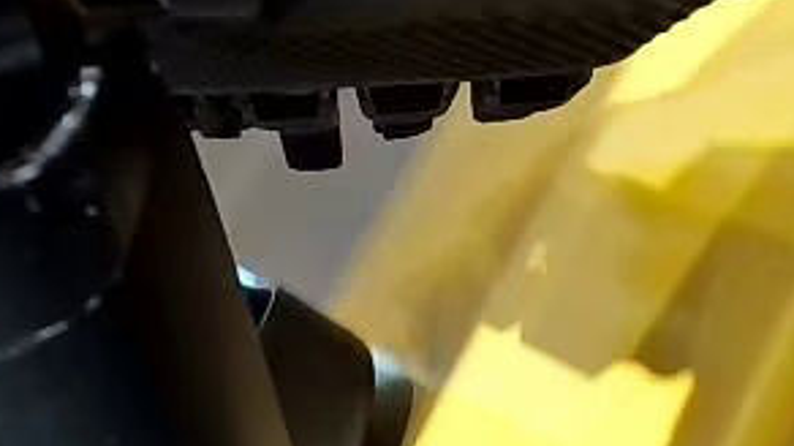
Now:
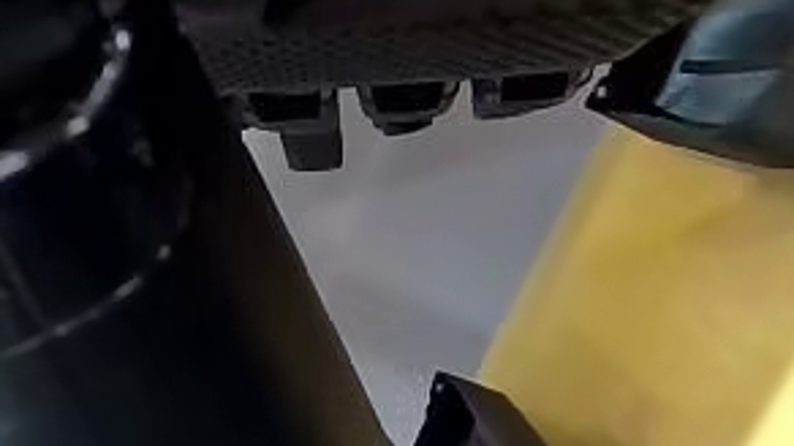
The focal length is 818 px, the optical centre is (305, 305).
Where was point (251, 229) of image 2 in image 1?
on the gripper
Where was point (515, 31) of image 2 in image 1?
on the gripper
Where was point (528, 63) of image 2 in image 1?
on the gripper
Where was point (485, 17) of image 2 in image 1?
on the gripper
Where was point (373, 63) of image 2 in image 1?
on the gripper
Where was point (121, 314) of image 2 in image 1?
on the gripper
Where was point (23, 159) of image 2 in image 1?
on the gripper
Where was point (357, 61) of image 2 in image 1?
on the gripper
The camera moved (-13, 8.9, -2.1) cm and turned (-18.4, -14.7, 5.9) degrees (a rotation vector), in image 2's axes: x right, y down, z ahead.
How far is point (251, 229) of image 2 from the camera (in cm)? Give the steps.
Same point in image 1: it moves with the camera, so can't triangulate
Estimated depth ≈ 6.1 cm
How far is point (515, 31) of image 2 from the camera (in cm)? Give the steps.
Same point in image 1: it moves with the camera, so can't triangulate
Estimated depth ≈ 6.9 cm
